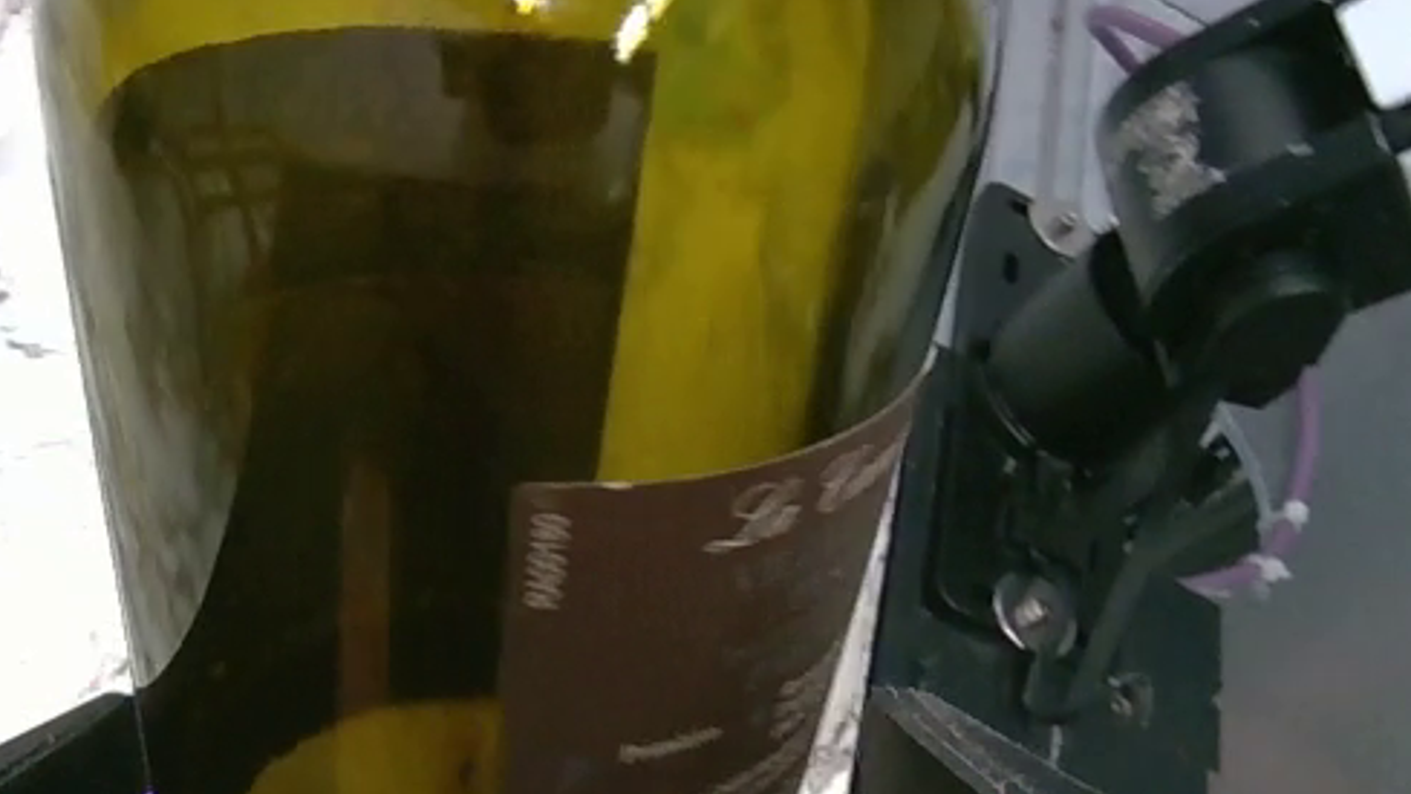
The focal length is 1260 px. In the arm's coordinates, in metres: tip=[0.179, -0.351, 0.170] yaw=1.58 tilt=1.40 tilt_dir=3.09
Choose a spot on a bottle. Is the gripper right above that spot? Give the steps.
Bottle: at (512, 116)
Spot straight below the gripper: (501, 721)
Error right in the picture ≈ -0.026 m
Error up in the picture ≈ 0.001 m
Picture right, in the arm's axes = (cos(yaw), sin(yaw)) = (cos(1.58), sin(1.58)) = (-0.009, 1.000)
Picture up, in the arm's axes = (-sin(yaw), cos(yaw)) = (-1.000, -0.009)
Move = error right * picture right + error up * picture up = -0.026 * (-0.009, 1.000) + 0.001 * (-1.000, -0.009) = (-0.001, -0.026) m
Goal = tip + move = (0.179, -0.351) + (-0.001, -0.026) = (0.178, -0.377) m
Length of the move = sqrt((-0.001)^2 + (-0.026)^2) = 0.026 m
Lined up (within 0.02 m)? 0.026 >= 0.02, so no
